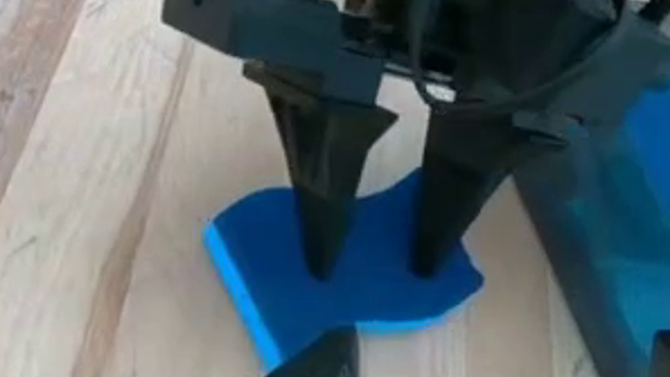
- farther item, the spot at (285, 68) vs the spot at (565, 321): spot at (565, 321)
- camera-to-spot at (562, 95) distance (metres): 0.220
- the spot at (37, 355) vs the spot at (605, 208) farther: spot at (605, 208)
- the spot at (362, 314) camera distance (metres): 0.288
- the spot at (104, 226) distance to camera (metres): 0.280
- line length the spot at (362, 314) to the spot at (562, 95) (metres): 0.120
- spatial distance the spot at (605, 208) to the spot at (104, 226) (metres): 0.208
